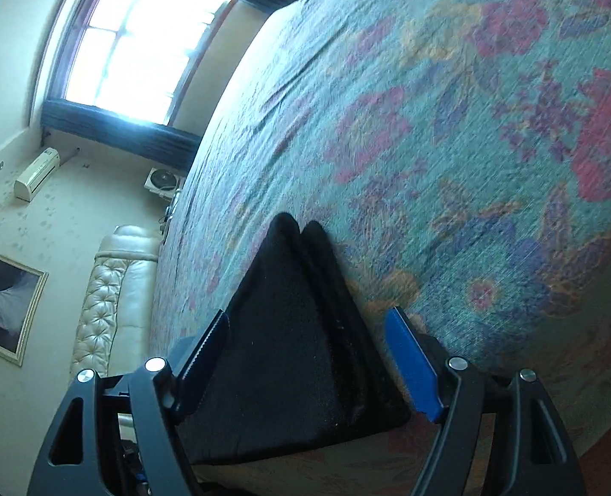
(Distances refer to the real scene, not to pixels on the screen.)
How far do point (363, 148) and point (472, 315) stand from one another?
0.354 feet

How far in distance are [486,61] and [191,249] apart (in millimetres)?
631

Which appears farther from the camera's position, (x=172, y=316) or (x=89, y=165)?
(x=89, y=165)

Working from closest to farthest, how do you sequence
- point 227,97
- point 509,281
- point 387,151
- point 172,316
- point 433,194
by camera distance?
1. point 509,281
2. point 433,194
3. point 387,151
4. point 172,316
5. point 227,97

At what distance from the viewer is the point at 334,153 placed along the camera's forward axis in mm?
166

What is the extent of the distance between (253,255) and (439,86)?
0.197 m

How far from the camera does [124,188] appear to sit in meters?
2.376

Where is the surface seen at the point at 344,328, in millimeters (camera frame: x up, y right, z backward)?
(-40, 19, -123)

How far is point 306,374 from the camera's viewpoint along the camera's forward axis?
5.30 inches

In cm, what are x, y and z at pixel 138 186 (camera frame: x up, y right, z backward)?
(69.7, -191.9, -250.1)

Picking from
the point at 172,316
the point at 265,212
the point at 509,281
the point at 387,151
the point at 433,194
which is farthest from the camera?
the point at 172,316

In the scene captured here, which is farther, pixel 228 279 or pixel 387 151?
pixel 228 279

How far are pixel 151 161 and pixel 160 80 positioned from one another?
978mm

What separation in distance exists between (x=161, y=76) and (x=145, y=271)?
223.7 centimetres

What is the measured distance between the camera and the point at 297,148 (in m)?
0.214

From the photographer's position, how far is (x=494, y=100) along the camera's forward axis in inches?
2.87

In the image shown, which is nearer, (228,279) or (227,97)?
(228,279)

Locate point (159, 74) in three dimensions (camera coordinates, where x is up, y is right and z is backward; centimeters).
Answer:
(195.2, -165.9, -213.4)

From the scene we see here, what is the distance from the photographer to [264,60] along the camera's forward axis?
490 millimetres

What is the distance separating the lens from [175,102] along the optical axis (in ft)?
7.664

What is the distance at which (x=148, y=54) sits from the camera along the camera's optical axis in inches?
75.23

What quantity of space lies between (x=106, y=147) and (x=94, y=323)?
229.0 centimetres

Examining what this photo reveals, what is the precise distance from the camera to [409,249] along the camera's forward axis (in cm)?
10.3
